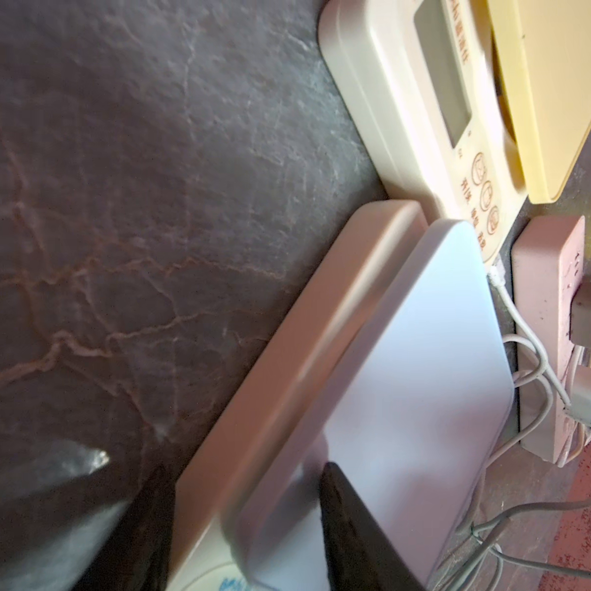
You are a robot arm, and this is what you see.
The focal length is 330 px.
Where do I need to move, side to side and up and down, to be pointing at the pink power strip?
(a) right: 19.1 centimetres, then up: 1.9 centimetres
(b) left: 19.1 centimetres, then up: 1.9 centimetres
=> (a) right: 19.1 centimetres, then up: 1.9 centimetres
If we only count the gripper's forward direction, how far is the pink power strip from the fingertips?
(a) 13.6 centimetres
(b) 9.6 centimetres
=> (a) 13.6 centimetres
